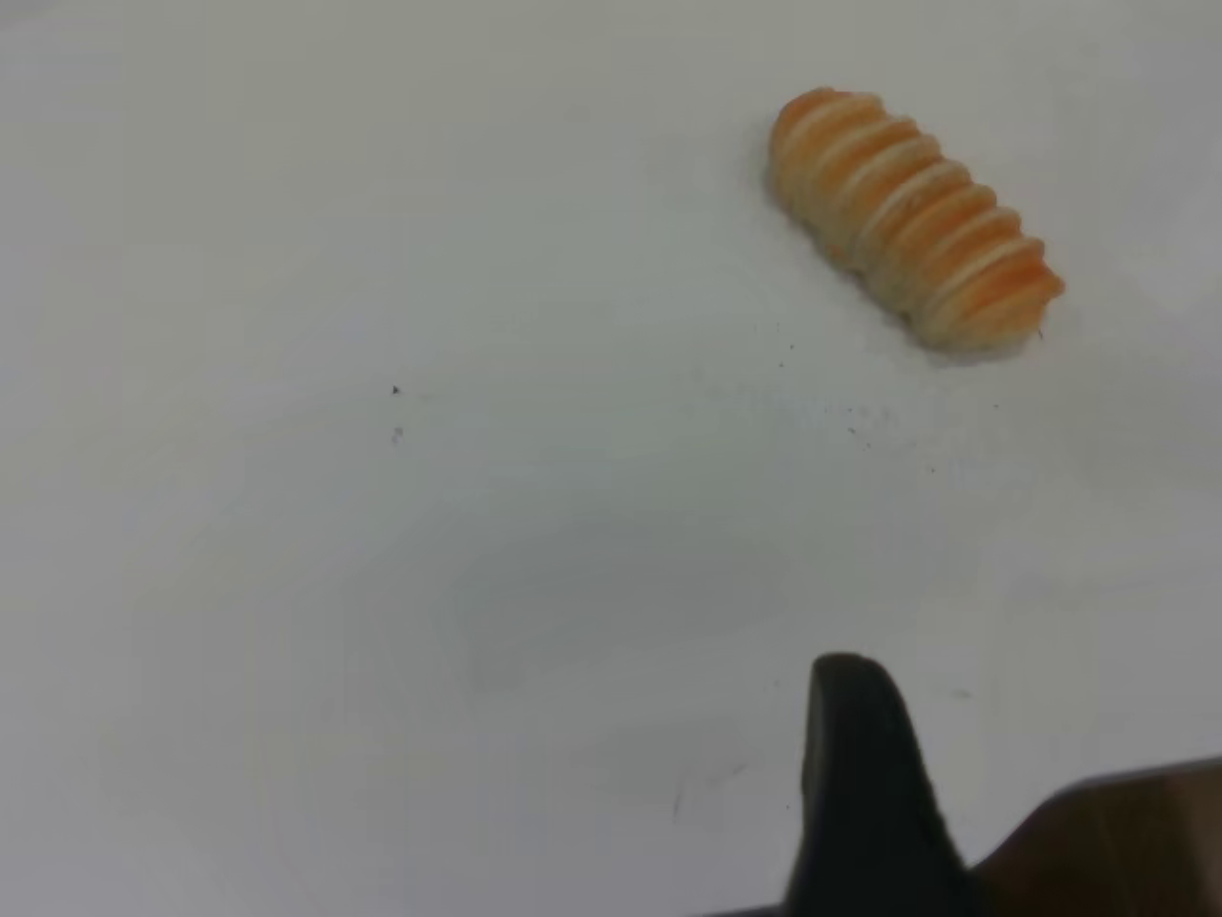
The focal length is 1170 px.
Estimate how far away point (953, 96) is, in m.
0.553
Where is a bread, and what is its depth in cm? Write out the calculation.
Location: (915, 222)
Endpoints: (783, 111), (1032, 334)
Size in the image = sqrt((1032 - 783)^2 + (334 - 111)^2) = 334 px
True size ≈ 14.6 cm
Distance from the camera = focal length * true size / size in the image = 1170 * 14.6 / 334 = 51.1 cm
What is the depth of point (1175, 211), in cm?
51.6
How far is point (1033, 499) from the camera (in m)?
0.458
